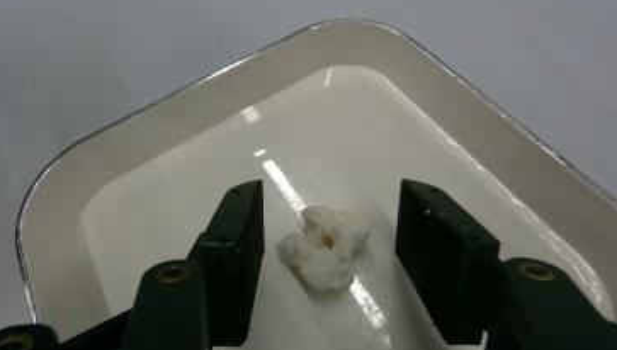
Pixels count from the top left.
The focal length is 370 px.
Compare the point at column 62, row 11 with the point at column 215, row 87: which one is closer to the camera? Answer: The point at column 215, row 87
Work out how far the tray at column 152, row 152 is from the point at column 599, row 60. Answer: 184 mm
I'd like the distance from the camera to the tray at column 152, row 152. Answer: 140 mm
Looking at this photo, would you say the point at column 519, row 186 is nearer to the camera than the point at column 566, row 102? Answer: Yes
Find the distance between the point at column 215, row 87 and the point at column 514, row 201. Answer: 113 mm
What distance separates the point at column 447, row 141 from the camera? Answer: 136 mm
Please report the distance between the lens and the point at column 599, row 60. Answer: 155 mm
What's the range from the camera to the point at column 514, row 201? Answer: 122 mm
